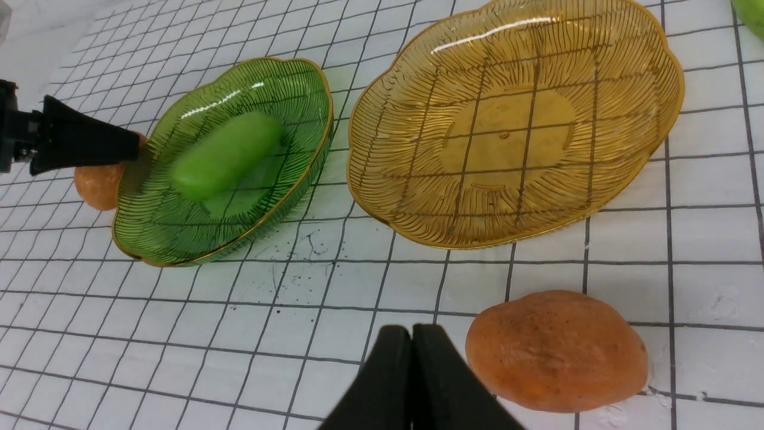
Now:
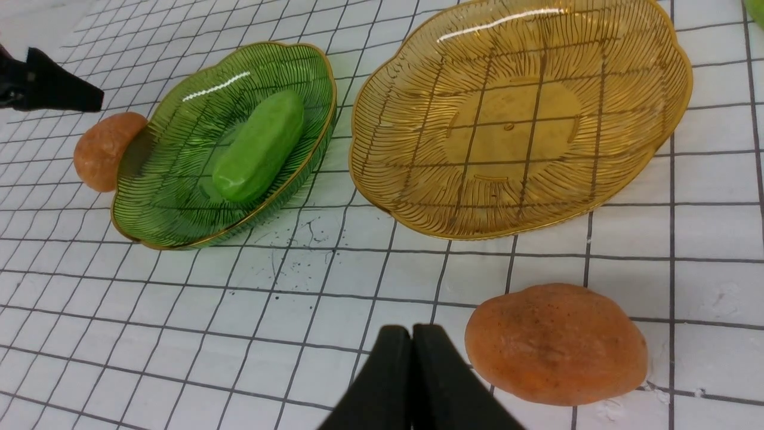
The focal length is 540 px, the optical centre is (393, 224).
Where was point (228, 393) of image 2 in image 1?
[231, 408]
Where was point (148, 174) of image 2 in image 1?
[148, 192]
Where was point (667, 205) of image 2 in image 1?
[663, 209]
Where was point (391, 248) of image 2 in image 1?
[391, 259]
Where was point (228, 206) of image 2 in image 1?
[229, 221]
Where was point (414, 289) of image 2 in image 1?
[414, 300]
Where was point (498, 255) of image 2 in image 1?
[497, 264]
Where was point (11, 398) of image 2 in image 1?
[16, 419]
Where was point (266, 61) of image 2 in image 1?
[263, 76]
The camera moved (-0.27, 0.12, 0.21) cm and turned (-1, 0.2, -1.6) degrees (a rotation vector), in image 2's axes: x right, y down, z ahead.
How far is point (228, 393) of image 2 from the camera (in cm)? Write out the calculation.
Same point in image 1: (231, 408)
Lens distortion: small
Corrected for the turn = (231, 408) rotated by (1, -0.2, 1.6) degrees = (225, 393)
Disparity in x = 225 - 228 = -3 px, too small to triangulate
Depth ≈ 40.1 cm
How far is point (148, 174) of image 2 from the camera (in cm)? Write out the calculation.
Same point in image 1: (148, 192)
Lens distortion: small
Corrected for the turn = (148, 192) rotated by (1, -0.2, 1.6) degrees = (147, 176)
Disparity in y = 176 - 174 = 2 px, too small to triangulate
Depth ≈ 56.4 cm
